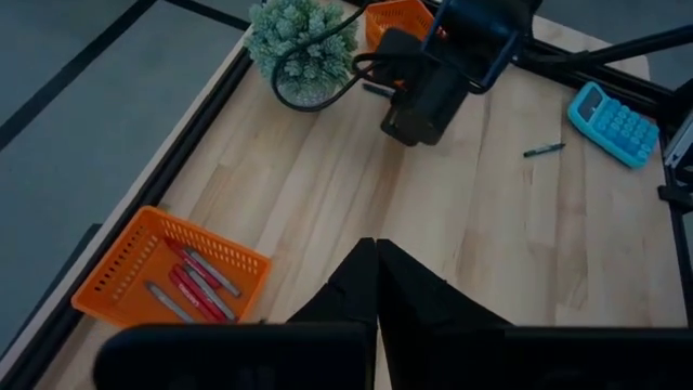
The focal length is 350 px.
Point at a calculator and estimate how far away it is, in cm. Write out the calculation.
Pixel: (614, 126)
Edges: (575, 98), (651, 152)
Size in pixels = sqrt((651 - 575)^2 + (152 - 98)^2) = 93 px
Actual size ≈ 15.3 cm
Depth = focal length * actual size / size in pixels = 350 * 15.3 / 93 = 57.6 cm
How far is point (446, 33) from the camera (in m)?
0.349
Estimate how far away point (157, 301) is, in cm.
37.9
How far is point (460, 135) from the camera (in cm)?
56.7
